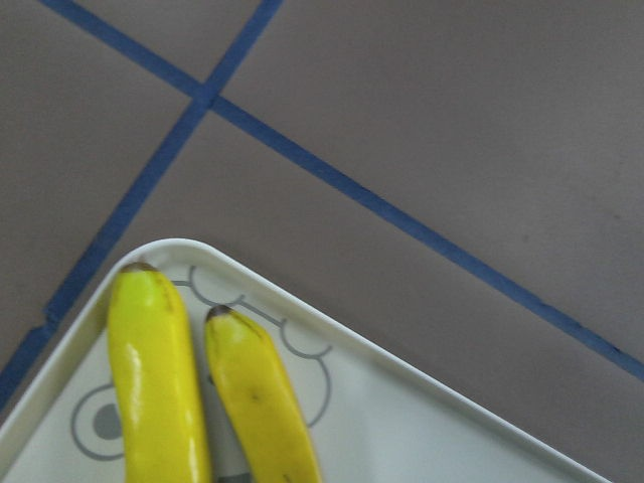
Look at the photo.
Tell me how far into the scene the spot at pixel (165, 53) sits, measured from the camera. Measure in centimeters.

24.8 centimeters

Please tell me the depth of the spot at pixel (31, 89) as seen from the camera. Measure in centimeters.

23.0 centimeters

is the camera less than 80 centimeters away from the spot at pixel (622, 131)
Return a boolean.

True

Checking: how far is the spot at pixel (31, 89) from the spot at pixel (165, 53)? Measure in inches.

2.7 inches

